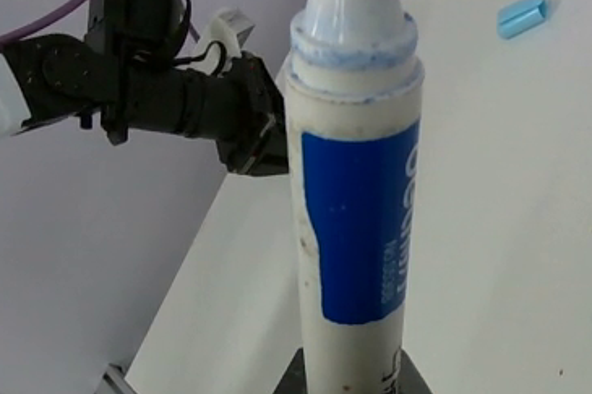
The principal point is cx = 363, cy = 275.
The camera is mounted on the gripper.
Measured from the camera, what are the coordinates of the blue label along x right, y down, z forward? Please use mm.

0, -10, 67

